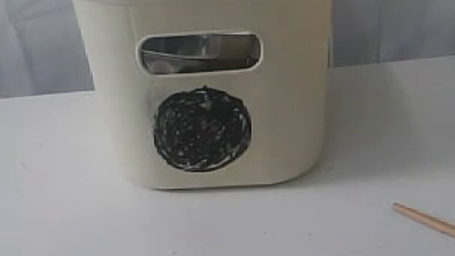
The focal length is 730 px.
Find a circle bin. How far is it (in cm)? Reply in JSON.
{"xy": [237, 120], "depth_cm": 48.7}
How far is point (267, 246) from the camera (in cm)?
46.4
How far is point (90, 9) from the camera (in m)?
0.45
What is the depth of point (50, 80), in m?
0.78
